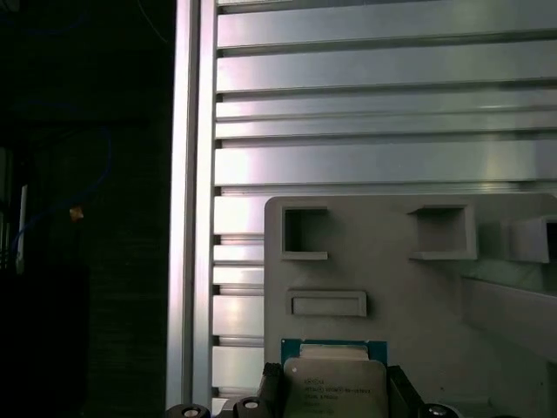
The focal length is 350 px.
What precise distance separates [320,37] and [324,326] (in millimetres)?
229

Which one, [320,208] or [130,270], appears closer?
[320,208]

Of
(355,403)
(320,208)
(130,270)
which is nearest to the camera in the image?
(355,403)

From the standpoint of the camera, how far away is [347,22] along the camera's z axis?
0.277m

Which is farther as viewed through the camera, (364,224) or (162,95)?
(162,95)

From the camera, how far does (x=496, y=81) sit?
27.1cm

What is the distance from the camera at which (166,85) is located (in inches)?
49.22

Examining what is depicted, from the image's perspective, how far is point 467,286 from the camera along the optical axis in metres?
0.261

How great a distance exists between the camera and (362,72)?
27.3 centimetres

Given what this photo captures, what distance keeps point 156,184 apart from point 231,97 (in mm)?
1028

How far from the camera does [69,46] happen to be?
1.290 meters

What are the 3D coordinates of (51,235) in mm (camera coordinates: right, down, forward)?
(-823, 77, 1236)

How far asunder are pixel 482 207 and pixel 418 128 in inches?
3.09

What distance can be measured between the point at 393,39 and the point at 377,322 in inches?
8.83

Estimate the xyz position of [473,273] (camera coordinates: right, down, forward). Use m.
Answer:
(0.149, 0.045, 0.263)

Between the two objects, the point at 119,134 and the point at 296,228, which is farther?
the point at 119,134

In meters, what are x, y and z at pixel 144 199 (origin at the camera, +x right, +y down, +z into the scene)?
(-0.479, -0.051, 1.228)

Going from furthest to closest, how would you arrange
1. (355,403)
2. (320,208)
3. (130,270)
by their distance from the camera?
(130,270) > (320,208) > (355,403)

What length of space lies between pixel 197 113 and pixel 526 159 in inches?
10.44

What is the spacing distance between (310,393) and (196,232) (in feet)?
0.555

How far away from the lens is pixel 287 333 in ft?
0.860

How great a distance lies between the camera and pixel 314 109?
274 mm

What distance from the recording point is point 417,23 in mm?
274
